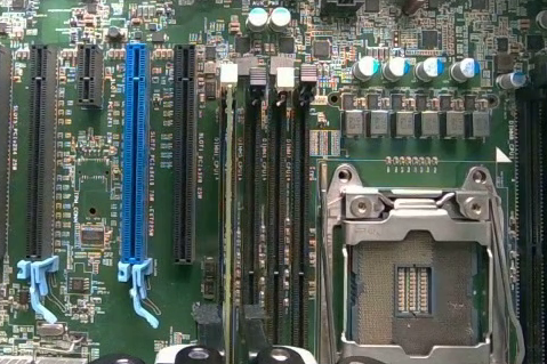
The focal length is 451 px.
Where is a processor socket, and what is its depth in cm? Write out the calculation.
Location: (409, 289)
Endpoints: (320, 282), (507, 286)
Size in the image = √((507 − 320)² + (286 − 282)²) = 187 px
True size ≈ 7.9 cm
Depth = focal length × true size / size in the image = 451 × 7.9 / 187 = 19.1 cm
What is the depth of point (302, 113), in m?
0.19
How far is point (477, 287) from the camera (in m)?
0.19
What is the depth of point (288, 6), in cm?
19.7
